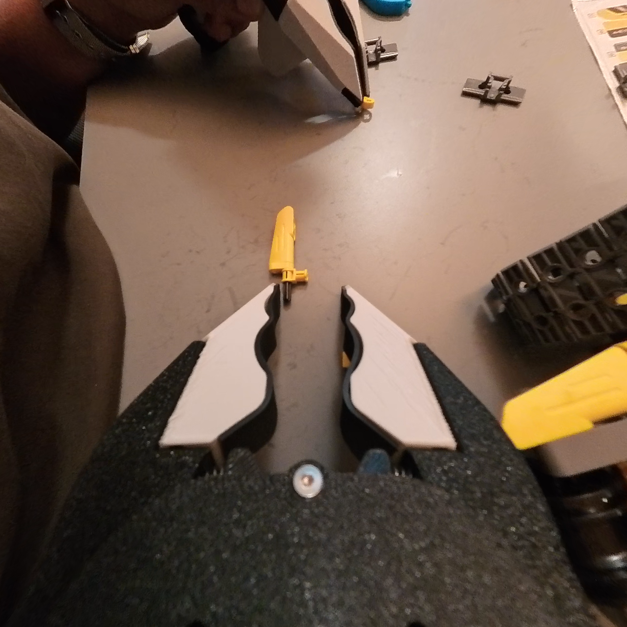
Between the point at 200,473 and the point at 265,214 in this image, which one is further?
the point at 265,214

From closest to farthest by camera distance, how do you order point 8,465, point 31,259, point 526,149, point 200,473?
point 200,473, point 8,465, point 31,259, point 526,149

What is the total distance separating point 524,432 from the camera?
0.218ft

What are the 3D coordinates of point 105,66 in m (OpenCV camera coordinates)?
(-0.188, -0.223, 0.238)

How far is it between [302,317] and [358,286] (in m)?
0.038

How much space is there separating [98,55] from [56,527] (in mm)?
338

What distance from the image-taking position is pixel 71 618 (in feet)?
0.122

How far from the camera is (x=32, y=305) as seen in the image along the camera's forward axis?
0.462 ft

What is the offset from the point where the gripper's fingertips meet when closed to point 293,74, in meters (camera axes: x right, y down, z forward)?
(-0.016, -0.171, 0.052)

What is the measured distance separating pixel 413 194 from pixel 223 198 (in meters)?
0.127

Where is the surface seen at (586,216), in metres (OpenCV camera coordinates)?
(0.156, -0.055, 0.150)

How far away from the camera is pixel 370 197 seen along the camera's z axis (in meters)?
0.170

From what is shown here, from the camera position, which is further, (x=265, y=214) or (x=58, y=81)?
(x=58, y=81)

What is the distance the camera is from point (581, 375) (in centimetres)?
6.9

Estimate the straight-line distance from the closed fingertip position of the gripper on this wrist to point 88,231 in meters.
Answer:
0.163

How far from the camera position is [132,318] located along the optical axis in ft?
0.553

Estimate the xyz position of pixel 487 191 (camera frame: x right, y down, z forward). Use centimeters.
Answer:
(10.7, -7.5, 16.1)

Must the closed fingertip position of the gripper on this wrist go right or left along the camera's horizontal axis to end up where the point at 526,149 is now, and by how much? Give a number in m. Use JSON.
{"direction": "right", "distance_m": 0.134}

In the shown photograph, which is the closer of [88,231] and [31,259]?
[31,259]

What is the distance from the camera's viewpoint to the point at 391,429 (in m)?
0.066

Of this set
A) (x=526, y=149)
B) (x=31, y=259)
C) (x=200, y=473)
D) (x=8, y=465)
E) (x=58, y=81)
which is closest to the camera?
(x=200, y=473)

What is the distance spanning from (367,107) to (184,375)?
0.670 feet

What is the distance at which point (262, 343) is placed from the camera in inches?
3.89

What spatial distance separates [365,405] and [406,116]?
20.2 cm

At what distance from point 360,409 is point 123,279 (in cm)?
18.2

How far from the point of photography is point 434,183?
167mm

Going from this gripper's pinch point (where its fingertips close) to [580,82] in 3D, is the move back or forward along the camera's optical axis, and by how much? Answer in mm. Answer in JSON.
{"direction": "forward", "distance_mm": 19}
